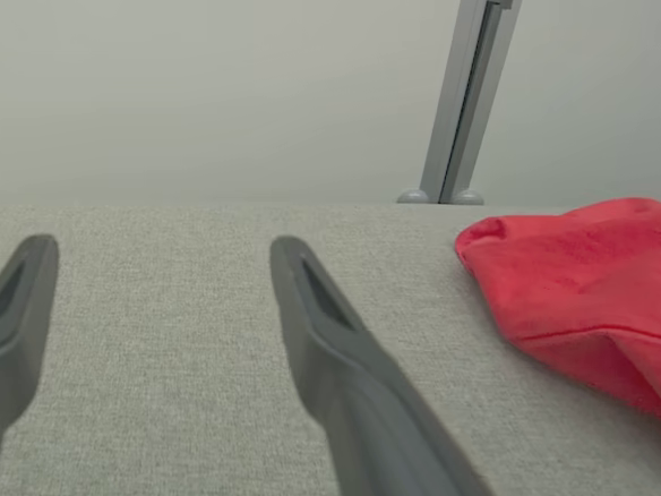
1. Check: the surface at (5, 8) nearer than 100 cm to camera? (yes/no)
yes
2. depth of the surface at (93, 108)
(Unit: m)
The depth is 0.634 m.
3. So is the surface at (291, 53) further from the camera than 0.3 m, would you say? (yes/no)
yes
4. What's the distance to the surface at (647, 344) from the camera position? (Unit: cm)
It's roughly 24.7 cm from the lens.
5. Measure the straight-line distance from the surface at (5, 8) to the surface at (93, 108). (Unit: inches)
About 6.0 in, straight-line.
